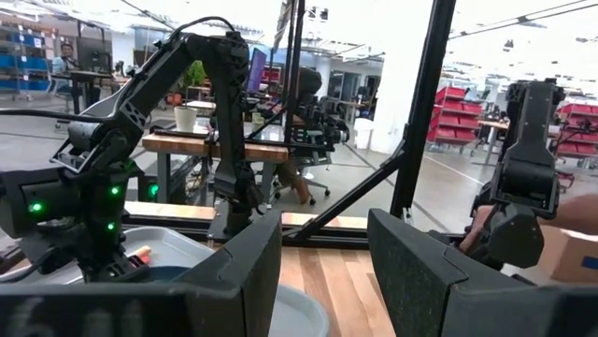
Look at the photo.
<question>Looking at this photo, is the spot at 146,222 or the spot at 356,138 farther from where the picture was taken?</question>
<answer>the spot at 356,138</answer>
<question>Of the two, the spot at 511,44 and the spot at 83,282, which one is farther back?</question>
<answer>the spot at 511,44</answer>
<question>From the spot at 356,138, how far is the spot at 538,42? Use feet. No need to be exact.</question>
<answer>11 feet</answer>
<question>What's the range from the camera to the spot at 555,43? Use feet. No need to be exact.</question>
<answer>16 feet</answer>
